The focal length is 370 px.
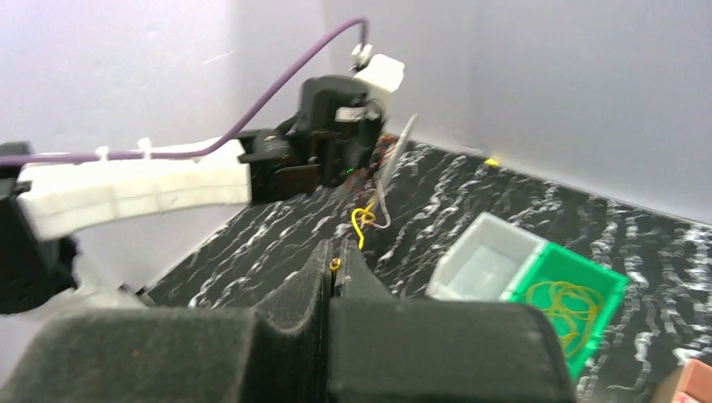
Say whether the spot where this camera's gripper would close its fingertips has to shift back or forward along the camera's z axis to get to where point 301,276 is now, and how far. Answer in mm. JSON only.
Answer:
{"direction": "back", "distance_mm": 48}

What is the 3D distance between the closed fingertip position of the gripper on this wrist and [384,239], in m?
0.619

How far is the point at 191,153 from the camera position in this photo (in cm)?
35.2

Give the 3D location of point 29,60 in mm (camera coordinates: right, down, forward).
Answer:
(-478, -213, 527)

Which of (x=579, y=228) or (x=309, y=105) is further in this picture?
(x=579, y=228)

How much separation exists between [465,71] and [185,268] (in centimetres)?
74.9

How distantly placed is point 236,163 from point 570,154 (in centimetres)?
70.8

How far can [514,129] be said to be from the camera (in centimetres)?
81.3

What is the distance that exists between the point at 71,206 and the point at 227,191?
0.417 feet

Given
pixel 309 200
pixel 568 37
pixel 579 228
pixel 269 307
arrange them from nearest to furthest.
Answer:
pixel 269 307 < pixel 568 37 < pixel 579 228 < pixel 309 200

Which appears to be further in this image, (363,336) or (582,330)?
(582,330)

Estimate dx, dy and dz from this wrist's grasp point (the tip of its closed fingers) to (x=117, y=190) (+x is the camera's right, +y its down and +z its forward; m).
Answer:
(-0.203, -0.031, 0.169)

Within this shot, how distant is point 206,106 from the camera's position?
771mm

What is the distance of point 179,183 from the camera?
0.340 meters

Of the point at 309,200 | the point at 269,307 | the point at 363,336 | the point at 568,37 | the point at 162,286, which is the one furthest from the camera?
the point at 309,200

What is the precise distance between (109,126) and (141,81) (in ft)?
0.326

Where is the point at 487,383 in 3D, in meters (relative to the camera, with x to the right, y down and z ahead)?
(0.011, 0.014, 0.029)

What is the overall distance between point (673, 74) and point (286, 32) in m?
0.764

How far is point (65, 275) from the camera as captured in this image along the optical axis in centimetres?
33.6

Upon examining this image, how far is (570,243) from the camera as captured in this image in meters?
0.687

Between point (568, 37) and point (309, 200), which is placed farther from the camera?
point (309, 200)

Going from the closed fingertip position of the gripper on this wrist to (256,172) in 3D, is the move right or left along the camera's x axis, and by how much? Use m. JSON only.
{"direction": "left", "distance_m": 0.093}

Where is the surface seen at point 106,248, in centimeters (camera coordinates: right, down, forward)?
(-49.2, 8.6, 70.8)

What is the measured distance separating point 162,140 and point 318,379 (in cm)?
77.6

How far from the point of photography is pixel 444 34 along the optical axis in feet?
2.555

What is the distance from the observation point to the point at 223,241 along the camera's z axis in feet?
2.718

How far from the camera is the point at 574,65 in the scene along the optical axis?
2.171 feet
